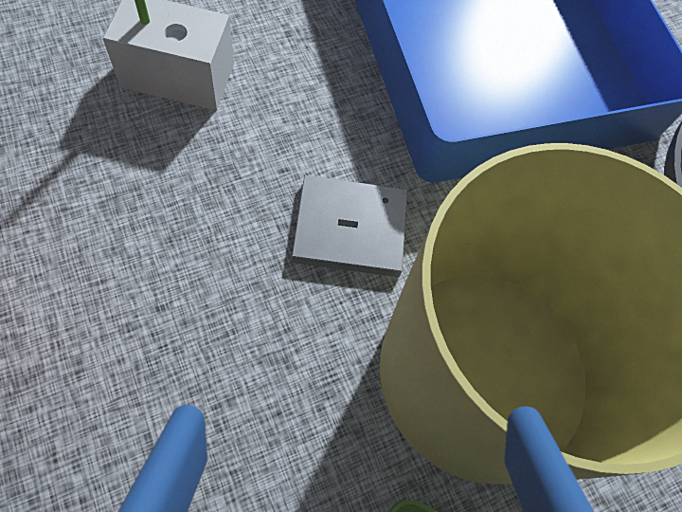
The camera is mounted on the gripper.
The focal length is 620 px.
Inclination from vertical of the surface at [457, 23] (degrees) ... 90
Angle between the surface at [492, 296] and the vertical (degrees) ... 90
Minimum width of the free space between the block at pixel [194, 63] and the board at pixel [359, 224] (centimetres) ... 8.1
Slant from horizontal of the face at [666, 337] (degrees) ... 88
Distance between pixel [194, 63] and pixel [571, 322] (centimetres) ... 28.1
